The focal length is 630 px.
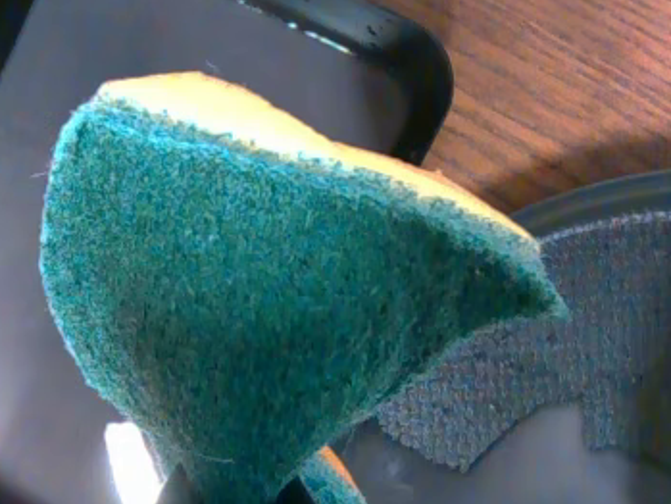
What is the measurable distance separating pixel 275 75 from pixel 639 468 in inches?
8.85

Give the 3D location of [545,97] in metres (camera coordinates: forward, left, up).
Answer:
(0.276, -0.084, 0.063)

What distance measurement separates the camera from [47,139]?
0.860ft

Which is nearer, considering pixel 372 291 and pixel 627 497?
pixel 372 291

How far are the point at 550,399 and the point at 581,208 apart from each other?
3.15 inches

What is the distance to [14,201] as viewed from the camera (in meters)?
0.26

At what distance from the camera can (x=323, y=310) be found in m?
0.07

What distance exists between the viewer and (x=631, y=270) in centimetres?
27.6

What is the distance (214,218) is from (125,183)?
0.039 feet

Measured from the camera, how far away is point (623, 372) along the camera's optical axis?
279mm

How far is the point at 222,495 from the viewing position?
78 mm

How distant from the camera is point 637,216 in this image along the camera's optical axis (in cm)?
27.4

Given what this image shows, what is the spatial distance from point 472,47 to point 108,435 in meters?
0.23

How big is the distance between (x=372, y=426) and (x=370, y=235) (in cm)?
21.5

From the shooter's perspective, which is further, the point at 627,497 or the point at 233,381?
the point at 627,497

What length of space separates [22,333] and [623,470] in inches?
10.53

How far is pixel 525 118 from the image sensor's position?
10.86 inches

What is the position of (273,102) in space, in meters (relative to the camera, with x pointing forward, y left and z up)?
(0.268, 0.027, 0.063)

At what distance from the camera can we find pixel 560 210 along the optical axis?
0.27 metres

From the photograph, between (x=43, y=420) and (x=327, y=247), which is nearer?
(x=327, y=247)

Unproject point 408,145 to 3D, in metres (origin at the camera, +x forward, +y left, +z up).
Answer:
(0.263, -0.028, 0.043)
